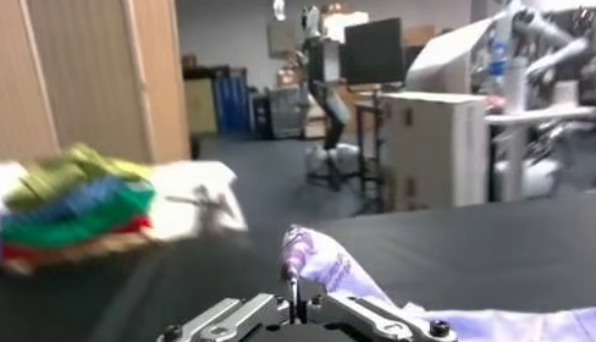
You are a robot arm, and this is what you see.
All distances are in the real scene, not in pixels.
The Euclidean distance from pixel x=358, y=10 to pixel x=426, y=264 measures 7.62 m.
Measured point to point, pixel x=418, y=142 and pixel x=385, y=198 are 0.69 m apart.
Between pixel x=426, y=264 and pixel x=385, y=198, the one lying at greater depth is pixel x=385, y=198.
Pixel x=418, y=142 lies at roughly 1.63 m from the camera.
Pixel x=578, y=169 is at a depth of 3.44 m.
